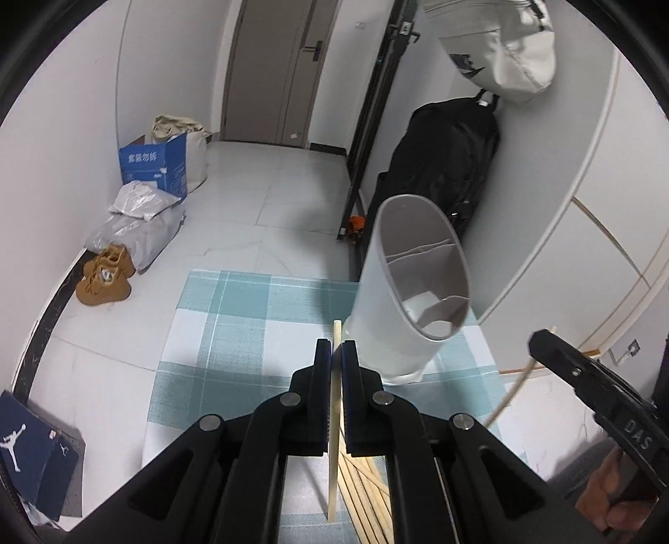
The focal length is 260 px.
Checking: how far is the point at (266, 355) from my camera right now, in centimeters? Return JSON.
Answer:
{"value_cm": 27.3}
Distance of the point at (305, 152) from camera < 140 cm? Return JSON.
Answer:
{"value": false}
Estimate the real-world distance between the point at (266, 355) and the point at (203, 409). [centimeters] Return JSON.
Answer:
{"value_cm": 9.4}
